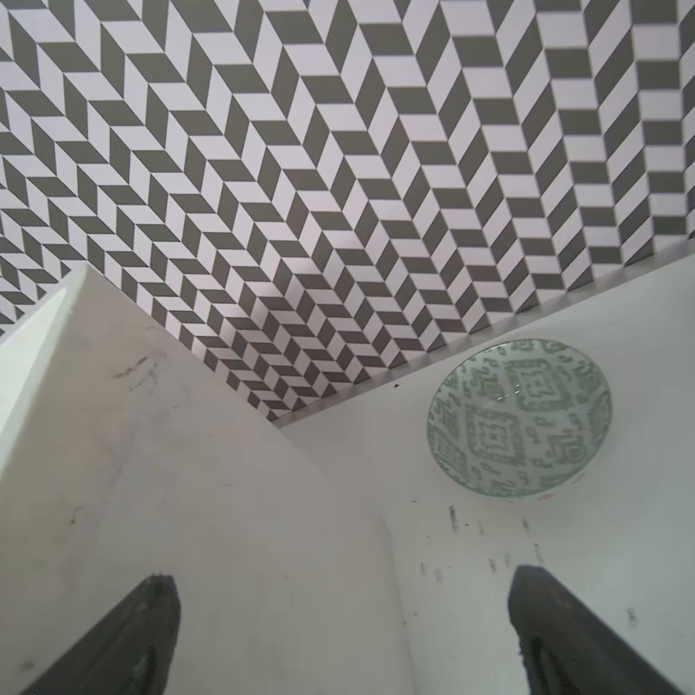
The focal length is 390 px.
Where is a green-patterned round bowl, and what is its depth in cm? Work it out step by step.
Location: (518, 417)
Endpoints: (490, 347), (549, 489)
Apparent size = sqrt((549 - 490)**2 + (489 - 347)**2) = 154 px
Actual size ~ 10.8 cm
Depth = focal length * actual size / apparent size = 390 * 10.8 / 154 = 27.4 cm
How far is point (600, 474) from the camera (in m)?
0.254
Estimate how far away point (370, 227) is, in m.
0.357
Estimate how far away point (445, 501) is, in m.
0.302
